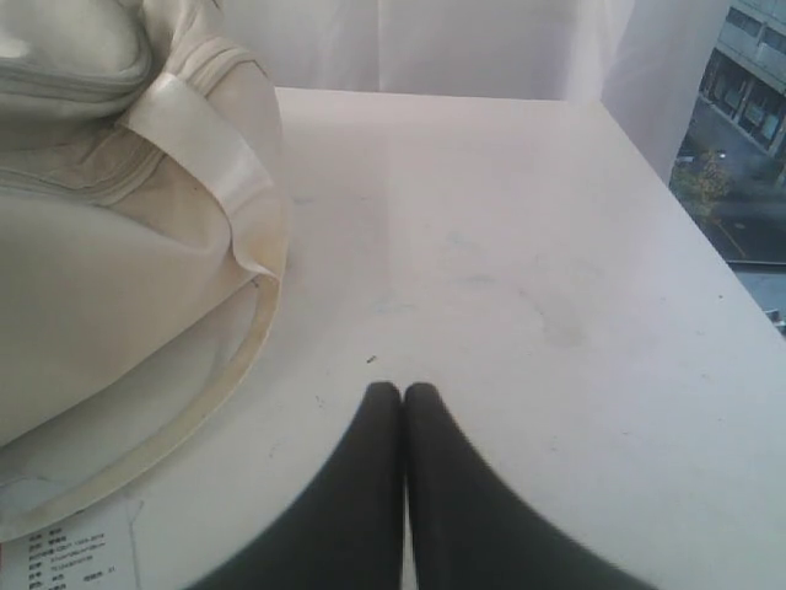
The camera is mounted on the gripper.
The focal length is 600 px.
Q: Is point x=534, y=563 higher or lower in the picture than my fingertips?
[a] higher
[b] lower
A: b
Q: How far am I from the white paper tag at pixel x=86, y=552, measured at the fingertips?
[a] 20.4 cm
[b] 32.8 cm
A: a
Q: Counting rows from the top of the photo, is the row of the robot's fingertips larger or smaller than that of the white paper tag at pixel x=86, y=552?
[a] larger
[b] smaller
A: b
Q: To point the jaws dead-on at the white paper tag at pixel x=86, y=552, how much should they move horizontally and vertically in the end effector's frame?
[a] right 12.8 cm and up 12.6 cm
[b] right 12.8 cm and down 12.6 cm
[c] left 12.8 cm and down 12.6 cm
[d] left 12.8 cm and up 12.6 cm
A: c
